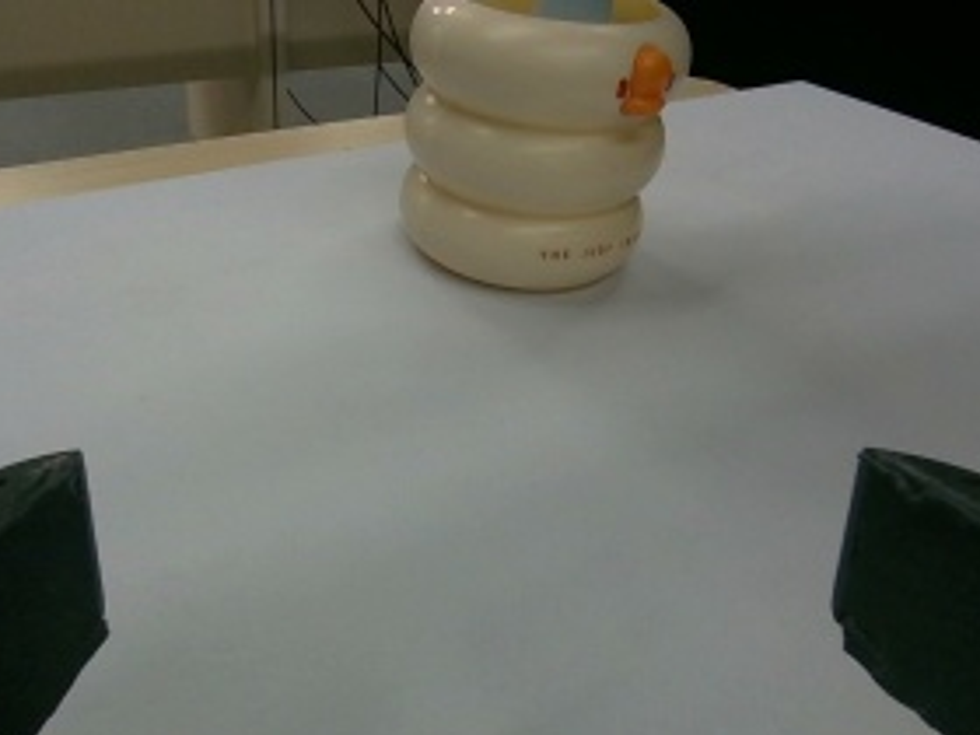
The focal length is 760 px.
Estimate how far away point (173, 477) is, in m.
0.221
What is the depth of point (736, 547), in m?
0.216
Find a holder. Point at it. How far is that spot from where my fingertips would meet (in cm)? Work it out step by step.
Where the fingertips would meet: at (470, 470), depth ≈ 11.4 cm
Holder: at (533, 148), depth ≈ 26.9 cm
Ahead = object depth − fingertip depth = 26.9 − 11.4 = 15.5 cm
Right of the fingertips ≈ 3.6 cm
Down from the fingertips ≈ -10.4 cm
Total distance = √(ahead² + right² + down²) = √(15.5² + 3.6² + (-10.4)²) = 19.0 cm
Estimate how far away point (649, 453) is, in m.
0.244
